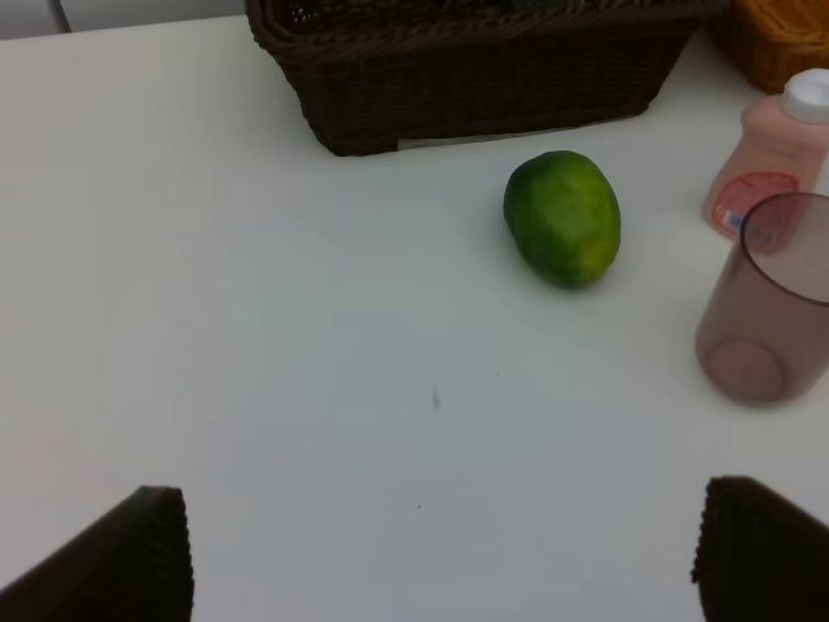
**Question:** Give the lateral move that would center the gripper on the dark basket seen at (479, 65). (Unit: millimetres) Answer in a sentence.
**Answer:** With respect to the gripper tips, the lateral displacement of the dark basket is 35 millimetres to the right.

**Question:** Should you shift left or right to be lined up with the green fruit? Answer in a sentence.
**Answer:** Relative to the end effector, the green fruit falls on the right.

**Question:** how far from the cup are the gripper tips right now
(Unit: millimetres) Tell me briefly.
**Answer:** Measured from the fingertips, the cup is 288 millimetres away.

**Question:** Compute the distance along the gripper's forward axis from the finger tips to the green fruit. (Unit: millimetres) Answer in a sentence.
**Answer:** In the pointing direction, the distance still to close between the jaws and the green fruit is 323 millimetres.

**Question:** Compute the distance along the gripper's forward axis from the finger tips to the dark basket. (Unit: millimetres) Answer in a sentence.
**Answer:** The forward offset of the dark basket from the gripper's fingertips along the tool axis is 400 millimetres.

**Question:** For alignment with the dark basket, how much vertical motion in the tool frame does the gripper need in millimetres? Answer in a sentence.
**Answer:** Seen from the wrist camera, the dark basket sits off the gripper axis vertically, at 27 millimetres up.

